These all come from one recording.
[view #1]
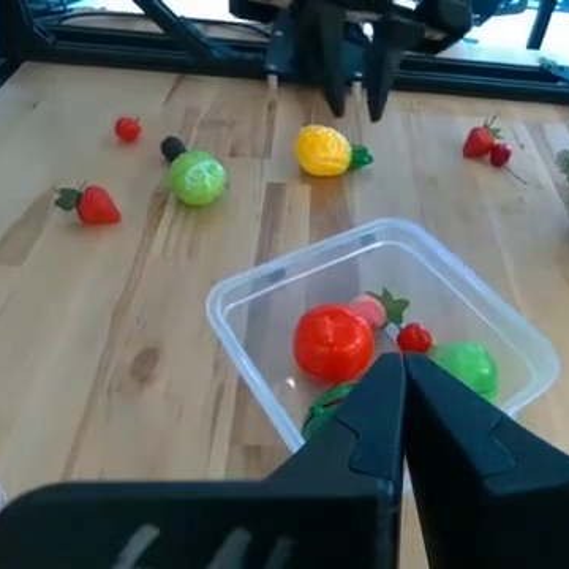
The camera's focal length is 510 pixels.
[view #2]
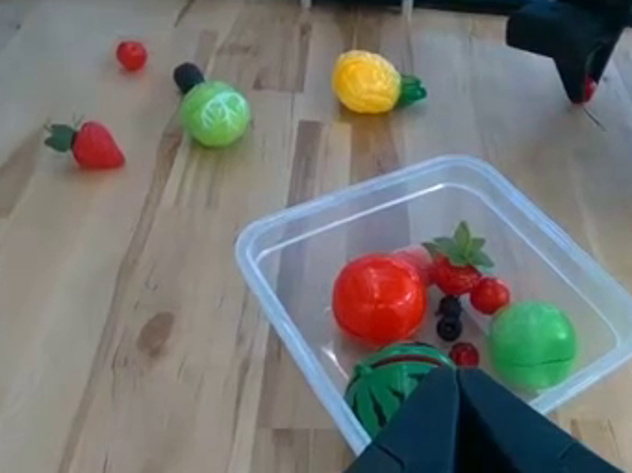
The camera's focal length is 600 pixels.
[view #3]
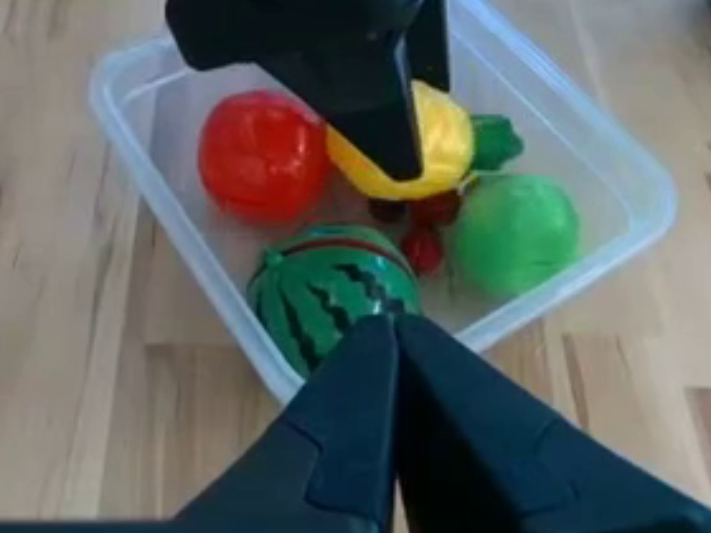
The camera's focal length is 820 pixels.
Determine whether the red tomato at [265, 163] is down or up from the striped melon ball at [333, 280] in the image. up
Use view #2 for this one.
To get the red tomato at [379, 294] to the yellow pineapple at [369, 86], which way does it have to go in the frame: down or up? up
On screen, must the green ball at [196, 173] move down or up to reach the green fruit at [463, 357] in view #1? down
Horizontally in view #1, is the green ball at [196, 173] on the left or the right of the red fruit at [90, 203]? right
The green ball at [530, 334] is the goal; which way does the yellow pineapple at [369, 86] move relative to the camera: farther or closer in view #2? closer
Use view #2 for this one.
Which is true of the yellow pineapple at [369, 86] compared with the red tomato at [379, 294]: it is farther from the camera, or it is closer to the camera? farther
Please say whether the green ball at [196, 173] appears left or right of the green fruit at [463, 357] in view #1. left
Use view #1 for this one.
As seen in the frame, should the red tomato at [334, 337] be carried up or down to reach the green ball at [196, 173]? up
